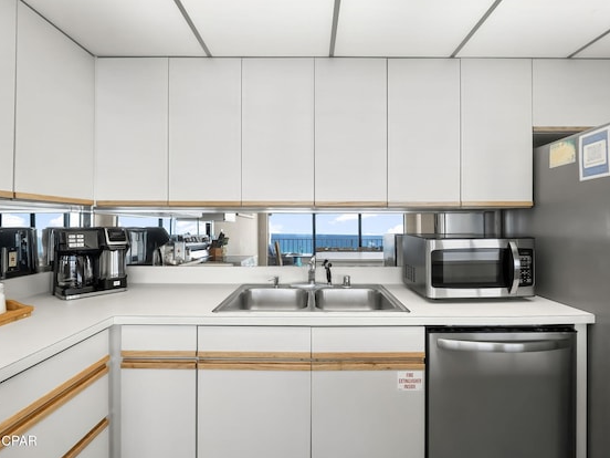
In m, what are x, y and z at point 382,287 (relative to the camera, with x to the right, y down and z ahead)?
(0.49, 0.36, 2.24)

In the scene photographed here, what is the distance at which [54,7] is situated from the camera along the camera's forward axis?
65.5 inches

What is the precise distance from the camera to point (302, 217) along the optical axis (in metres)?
2.35

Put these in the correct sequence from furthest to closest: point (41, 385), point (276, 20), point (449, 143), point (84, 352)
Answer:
1. point (449, 143)
2. point (276, 20)
3. point (84, 352)
4. point (41, 385)

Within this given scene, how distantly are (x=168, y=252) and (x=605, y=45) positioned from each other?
281 cm

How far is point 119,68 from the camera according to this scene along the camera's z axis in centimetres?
211

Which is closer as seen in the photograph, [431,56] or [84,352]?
[84,352]

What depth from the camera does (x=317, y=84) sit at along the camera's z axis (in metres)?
2.07

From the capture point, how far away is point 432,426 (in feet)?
5.33

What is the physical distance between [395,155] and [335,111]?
1.41 ft

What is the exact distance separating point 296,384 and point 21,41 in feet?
6.40

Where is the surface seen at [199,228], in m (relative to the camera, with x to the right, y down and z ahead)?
(-0.70, 0.00, 2.40)

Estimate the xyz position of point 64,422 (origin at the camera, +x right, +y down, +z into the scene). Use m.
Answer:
(-0.86, 0.69, 1.32)

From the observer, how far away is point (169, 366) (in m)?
1.64

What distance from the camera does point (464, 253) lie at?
73.6 inches

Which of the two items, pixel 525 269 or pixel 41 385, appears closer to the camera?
pixel 41 385

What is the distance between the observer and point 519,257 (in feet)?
6.08

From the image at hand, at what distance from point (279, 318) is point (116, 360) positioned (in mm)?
756

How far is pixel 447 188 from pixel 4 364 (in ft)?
6.76

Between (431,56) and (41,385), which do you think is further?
(431,56)

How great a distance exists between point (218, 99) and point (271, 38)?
1.49 feet

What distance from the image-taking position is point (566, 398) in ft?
5.35

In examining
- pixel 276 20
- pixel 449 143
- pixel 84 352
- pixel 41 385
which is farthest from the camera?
pixel 449 143
